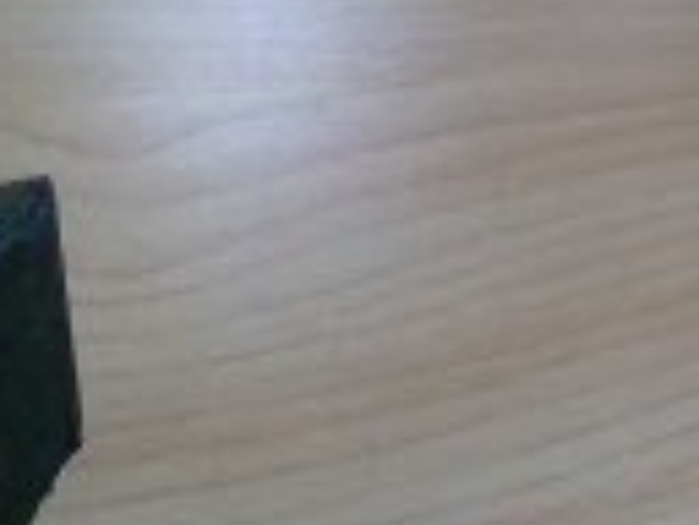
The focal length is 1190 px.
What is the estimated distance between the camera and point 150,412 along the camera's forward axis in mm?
152

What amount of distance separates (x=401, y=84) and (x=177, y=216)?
0.175 feet

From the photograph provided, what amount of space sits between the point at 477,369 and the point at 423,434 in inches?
0.58

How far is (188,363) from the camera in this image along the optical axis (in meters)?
0.158

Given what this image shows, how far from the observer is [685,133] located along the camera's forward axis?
0.214 m

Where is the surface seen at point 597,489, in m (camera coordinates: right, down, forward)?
(0.033, 0.030, 0.154)

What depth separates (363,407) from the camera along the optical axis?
0.157 metres

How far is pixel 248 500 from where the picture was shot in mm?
145

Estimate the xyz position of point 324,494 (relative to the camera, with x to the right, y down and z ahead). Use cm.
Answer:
(-0.3, 2.8, 14.7)

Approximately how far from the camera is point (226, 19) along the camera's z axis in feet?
0.704

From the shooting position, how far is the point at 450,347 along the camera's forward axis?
6.59 inches

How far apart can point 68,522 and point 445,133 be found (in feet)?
0.307

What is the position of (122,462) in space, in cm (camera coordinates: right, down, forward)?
(-2.7, 2.4, 14.6)

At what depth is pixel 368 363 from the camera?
0.534 feet

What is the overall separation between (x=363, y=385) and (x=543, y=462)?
2.6cm

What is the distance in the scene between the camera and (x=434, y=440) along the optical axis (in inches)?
6.13

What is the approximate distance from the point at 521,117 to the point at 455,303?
0.050 metres

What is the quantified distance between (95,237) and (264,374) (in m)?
0.033
